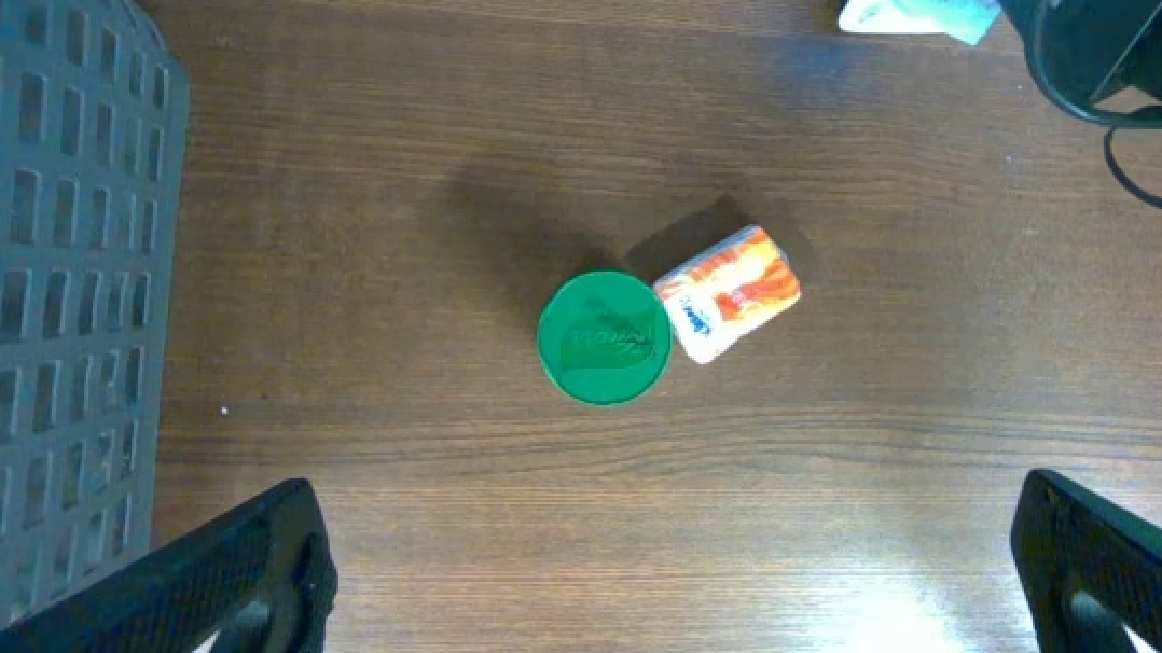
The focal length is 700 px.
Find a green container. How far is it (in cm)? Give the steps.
Location: (602, 322)
Edges: (544, 368), (662, 309)
Size in pixels = sqrt((662 - 544)^2 + (368 - 309)^2) = 132 px
Actual size: about 6.3 cm
Distance = focal length * actual size / size in pixels = 700 * 6.3 / 132 = 33.4 cm
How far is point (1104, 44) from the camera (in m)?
0.267
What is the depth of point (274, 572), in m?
0.086
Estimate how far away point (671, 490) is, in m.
0.425
